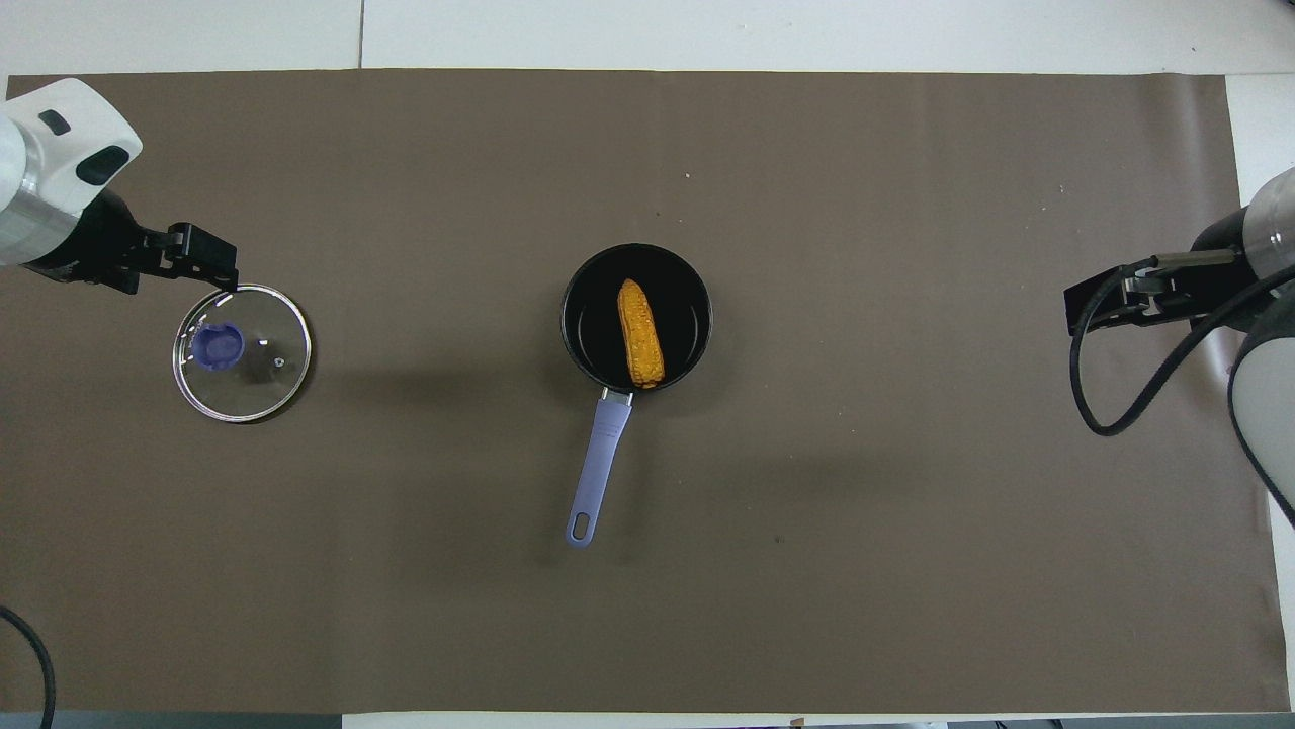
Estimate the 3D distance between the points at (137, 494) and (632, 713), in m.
0.653
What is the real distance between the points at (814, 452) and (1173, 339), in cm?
46.5
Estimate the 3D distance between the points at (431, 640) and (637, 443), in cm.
33.5
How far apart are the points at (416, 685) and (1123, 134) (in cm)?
110.8
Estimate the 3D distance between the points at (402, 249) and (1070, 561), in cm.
90.5
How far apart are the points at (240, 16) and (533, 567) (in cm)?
81.3
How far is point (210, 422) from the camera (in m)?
0.846
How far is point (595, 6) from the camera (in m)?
0.915
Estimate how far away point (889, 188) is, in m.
0.881
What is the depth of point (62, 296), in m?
0.873
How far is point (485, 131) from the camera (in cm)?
88.7
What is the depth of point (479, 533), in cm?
83.8
